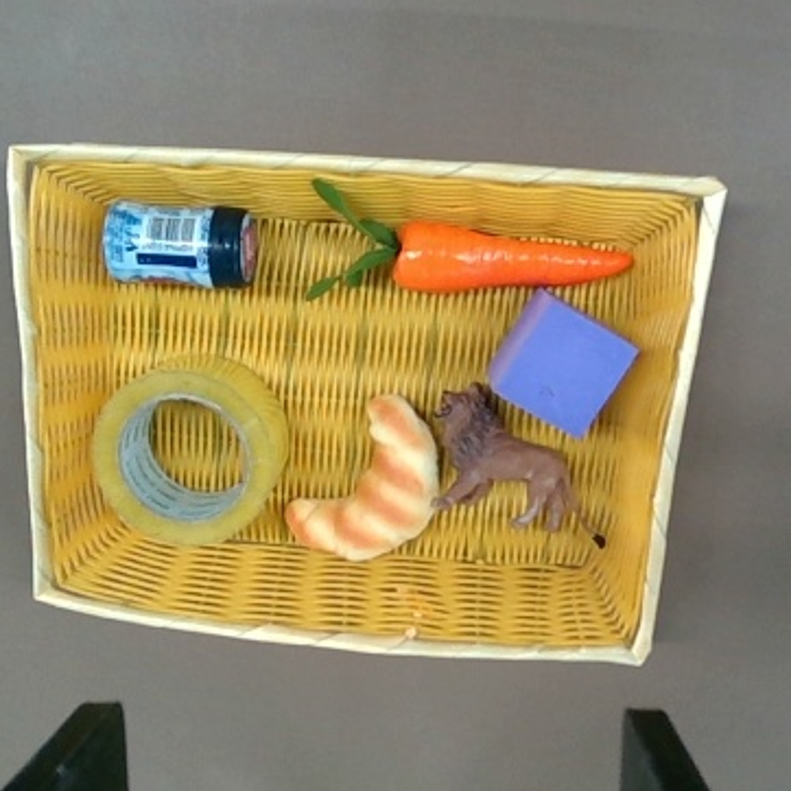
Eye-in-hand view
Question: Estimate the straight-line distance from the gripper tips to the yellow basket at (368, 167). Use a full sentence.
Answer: The yellow basket at (368, 167) lies roughly 13.8 inches from the fingertips.

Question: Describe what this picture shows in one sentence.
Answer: A yellow woven basket on a grey surface holds a small jar with a dark lid, a toy carrot, a purple block, a roll of tape, a croissant-shaped item and a lion figurine, with two dark gripper fingers at the bottom edge.

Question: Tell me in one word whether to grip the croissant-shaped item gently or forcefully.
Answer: Gently

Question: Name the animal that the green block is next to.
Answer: The block is purple; it's next to a lion.

